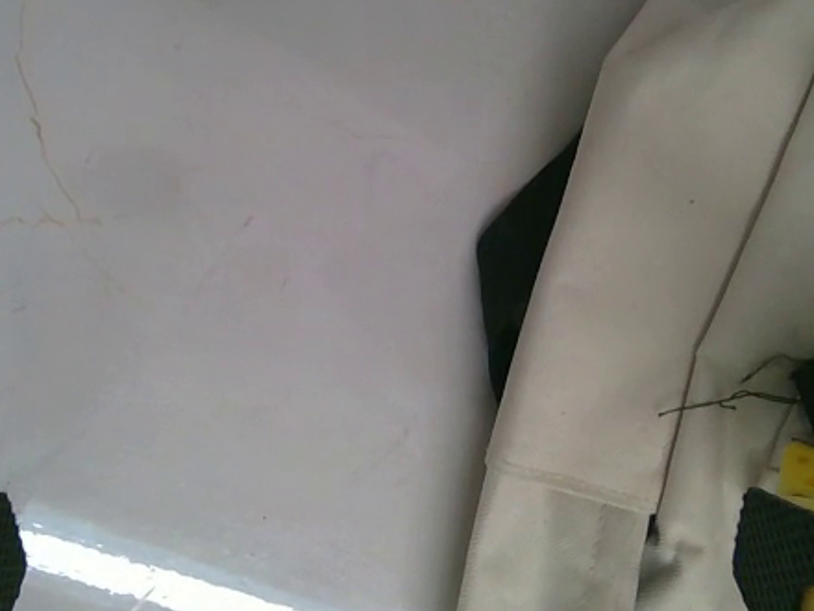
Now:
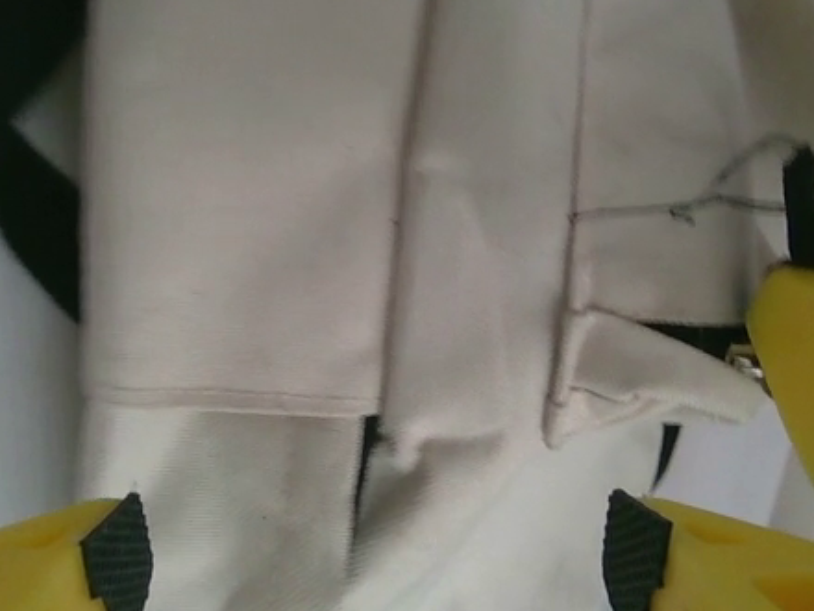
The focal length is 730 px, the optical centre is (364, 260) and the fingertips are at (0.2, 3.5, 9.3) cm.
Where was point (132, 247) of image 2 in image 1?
[538, 377]
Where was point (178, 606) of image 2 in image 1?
out of view
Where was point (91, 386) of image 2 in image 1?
[491, 458]
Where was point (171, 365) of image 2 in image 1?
[538, 454]
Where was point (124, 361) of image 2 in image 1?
[513, 446]
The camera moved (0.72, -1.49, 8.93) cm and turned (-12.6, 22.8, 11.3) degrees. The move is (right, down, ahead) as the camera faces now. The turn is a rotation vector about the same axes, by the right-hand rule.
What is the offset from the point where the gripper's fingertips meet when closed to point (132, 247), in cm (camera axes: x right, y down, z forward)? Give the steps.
In image 1: (538, 377)
Lens distortion: small
Without the rotation = (538, 377) rotated by (12.6, -22.8, -11.3) degrees = (247, 207)
Parallax in x = 247 - 132 = 115 px
Pixels from centre = 247 - 364 = -117 px
Depth = (focal length × move right - pixels from centre × move ahead) / parallax = (730 × 0.72 - (-117) × 8.93) / 115 = (525.6 - (-1044.81)) / 115 = 1570.41 / 115 = 13.7 cm
Right of the camera = (x - centre x) × depth / focal length = (132 - 364) × 13.7 / 730 = -4.4 cm
Down from the camera = (y - centre y) × depth / focal length = (247 - 260) × 13.7 / 730 = -0.2 cm
Offset = (right, down, depth) - fingertips = (-4.4, -0.2, 13.7) - (0.2, 3.5, 9.3) = (-4.6, -3.7, 4.4) cm
Would the fingertips close on that exact spot? no
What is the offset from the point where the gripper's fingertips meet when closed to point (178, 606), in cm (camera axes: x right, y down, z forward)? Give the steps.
In image 1: out of view, so can't triangulate
Depth by eye ≈ 17.1 cm
Right of the camera = (x - centre x) × depth / focal length = (178 - 364) × 17.1 / 730 = -4.4 cm
Down from the camera = (y - centre y) × depth / focal length = (606 - 260) × 17.1 / 730 = 8.1 cm
Offset = (right, down, depth) - fingertips = (-4.4, 8.1, 17.1) - (0.2, 3.5, 9.3) = (-4.6, 4.6, 7.8) cm
Would the fingertips close on that exact spot? no
